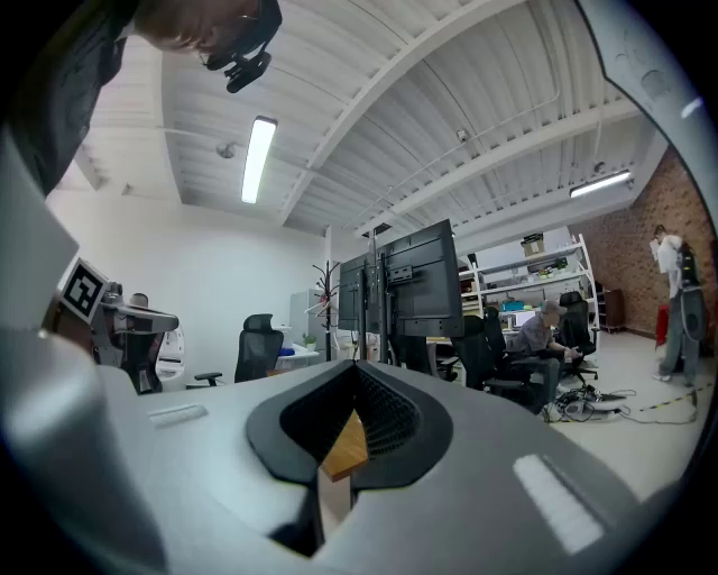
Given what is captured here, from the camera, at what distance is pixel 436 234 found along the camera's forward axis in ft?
2.997

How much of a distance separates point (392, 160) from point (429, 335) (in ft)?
6.362

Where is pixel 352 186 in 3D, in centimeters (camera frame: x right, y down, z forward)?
(-8.8, -131.0, 216.6)

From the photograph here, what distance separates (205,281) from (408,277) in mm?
2508

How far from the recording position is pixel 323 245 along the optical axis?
3.228 metres

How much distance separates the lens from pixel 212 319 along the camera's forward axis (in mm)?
1772

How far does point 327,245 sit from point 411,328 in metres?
2.563

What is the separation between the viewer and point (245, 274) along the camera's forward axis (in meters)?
2.192

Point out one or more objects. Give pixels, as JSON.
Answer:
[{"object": "wooden table", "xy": [346, 446]}]

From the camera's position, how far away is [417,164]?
5.841 feet

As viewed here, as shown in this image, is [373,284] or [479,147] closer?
[373,284]

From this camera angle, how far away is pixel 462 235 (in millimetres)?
3077

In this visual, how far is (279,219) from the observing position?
259.8 cm

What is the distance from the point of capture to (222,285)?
195.2cm

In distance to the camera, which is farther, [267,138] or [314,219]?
[314,219]

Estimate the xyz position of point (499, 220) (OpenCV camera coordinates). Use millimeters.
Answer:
(2541, -1093, 2429)

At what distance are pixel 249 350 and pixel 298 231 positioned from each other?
230.7 centimetres

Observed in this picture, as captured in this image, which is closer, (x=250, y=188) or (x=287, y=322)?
(x=250, y=188)
